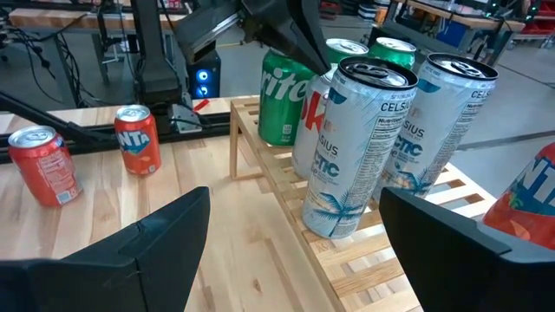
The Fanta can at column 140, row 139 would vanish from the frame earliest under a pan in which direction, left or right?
Right.

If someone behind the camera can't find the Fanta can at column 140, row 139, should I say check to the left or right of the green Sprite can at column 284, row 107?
Left.

